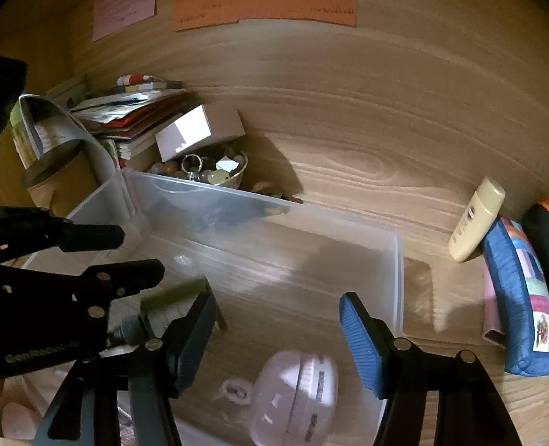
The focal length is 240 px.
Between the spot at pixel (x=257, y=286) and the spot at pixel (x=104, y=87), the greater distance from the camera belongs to the spot at pixel (x=104, y=87).
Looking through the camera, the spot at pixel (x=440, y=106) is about 175 mm away.
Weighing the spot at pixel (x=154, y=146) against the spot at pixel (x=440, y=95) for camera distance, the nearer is the spot at pixel (x=440, y=95).
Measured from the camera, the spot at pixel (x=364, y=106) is 209 mm away.
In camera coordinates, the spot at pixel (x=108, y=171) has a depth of 222 mm.
